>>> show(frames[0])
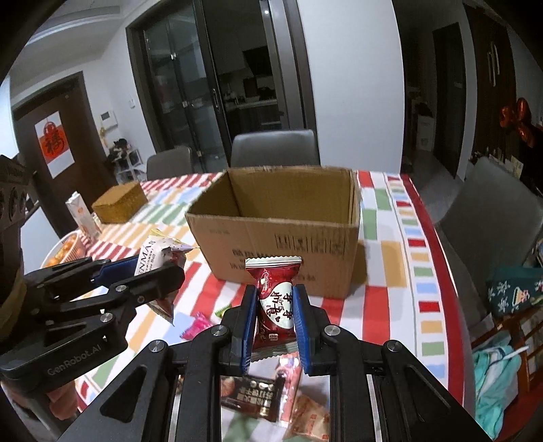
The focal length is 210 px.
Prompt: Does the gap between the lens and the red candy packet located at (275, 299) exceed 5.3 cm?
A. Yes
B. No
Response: A.

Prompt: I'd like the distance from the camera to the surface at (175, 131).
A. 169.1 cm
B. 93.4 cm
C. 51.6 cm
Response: A.

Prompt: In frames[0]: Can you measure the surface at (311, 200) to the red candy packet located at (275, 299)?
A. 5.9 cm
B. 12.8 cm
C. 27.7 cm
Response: C.

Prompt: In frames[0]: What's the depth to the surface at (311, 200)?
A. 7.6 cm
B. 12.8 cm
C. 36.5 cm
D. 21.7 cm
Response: C.

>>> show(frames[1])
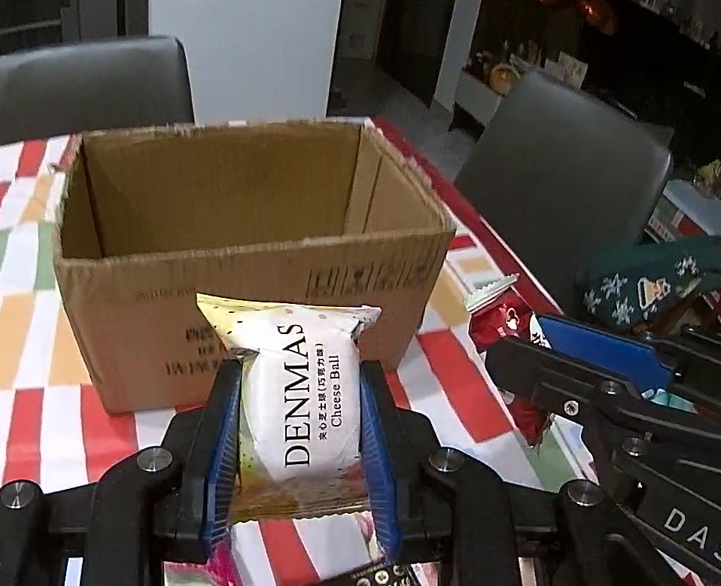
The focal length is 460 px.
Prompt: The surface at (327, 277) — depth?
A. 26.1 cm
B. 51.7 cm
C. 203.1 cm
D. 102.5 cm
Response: A.

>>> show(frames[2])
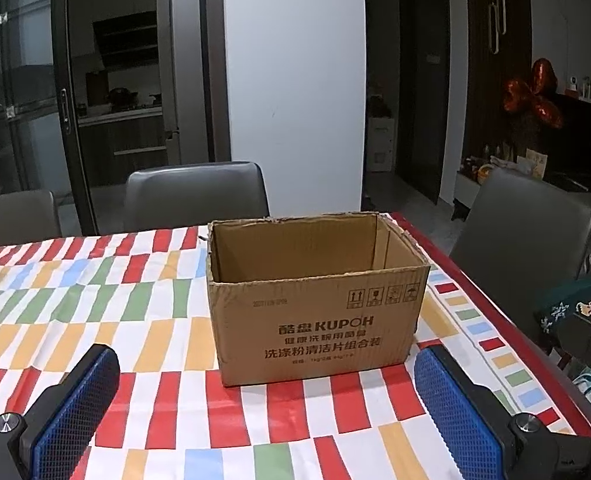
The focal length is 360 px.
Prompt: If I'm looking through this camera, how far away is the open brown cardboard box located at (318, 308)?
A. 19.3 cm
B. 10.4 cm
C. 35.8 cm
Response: C.

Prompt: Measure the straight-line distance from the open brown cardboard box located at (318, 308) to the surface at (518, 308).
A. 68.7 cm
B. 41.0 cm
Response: A.

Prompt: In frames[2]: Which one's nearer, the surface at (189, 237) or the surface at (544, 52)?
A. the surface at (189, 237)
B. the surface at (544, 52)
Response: A.

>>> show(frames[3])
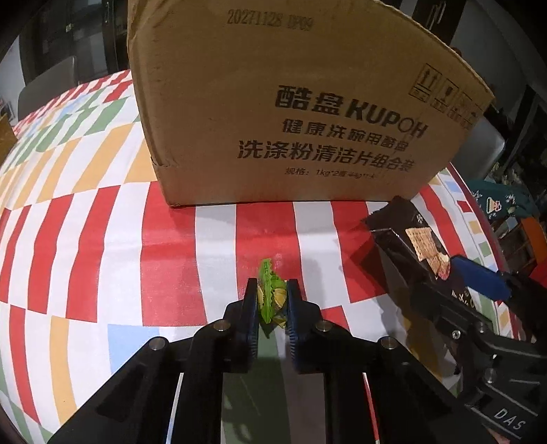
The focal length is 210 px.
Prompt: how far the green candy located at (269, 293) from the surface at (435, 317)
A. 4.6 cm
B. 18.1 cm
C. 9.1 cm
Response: C.

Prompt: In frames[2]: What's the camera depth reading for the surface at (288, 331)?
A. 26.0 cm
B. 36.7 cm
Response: B.

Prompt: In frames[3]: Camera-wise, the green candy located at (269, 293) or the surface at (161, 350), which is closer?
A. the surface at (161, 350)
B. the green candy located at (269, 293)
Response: A.

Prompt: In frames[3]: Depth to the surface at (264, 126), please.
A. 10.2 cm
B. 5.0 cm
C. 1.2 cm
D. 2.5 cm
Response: A.

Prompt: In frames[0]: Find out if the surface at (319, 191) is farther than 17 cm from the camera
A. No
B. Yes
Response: B.

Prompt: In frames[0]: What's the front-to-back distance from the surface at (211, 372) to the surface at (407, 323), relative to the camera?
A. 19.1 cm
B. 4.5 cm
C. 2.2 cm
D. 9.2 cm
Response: A.

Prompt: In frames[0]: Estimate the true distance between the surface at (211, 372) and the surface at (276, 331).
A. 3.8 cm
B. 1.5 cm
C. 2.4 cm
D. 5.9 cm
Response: D.

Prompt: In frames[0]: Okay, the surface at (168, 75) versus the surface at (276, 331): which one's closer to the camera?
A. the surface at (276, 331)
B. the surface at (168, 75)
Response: A.

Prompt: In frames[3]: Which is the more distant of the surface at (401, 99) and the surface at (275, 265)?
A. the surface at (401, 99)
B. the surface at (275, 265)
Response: B.

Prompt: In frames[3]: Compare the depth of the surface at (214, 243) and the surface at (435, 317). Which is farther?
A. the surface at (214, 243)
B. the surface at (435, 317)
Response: A.

